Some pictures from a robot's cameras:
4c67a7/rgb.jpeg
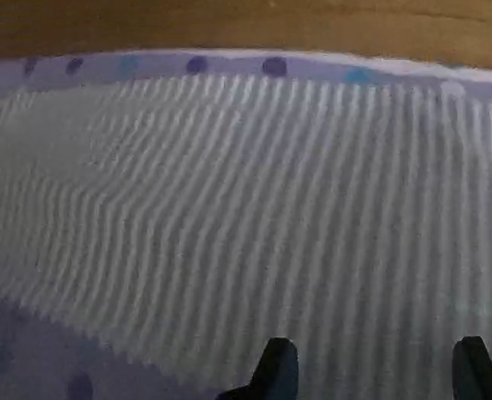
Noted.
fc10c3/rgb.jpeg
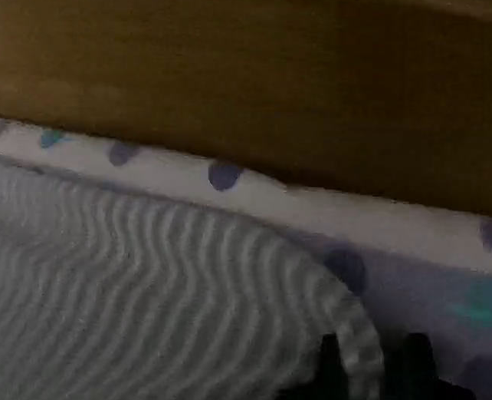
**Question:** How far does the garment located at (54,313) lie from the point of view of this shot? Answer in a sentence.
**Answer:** Looking through the camera, the garment located at (54,313) is about 5.7 in away.

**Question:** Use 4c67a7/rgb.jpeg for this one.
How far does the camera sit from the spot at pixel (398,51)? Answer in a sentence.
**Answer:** The camera is separated from the spot at pixel (398,51) by 7.4 in.

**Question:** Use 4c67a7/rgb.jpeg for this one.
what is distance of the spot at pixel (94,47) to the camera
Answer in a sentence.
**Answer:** The camera's distance to the spot at pixel (94,47) comes out to 10.0 in.

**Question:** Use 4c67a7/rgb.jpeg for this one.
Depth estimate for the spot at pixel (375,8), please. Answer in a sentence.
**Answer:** The spot at pixel (375,8) sits 7.1 in from the camera.

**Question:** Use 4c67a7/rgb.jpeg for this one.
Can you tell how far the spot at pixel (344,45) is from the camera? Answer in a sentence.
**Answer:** The depth of the spot at pixel (344,45) is 7.8 in.

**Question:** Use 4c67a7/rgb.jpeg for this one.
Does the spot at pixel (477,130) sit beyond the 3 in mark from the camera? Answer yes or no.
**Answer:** yes

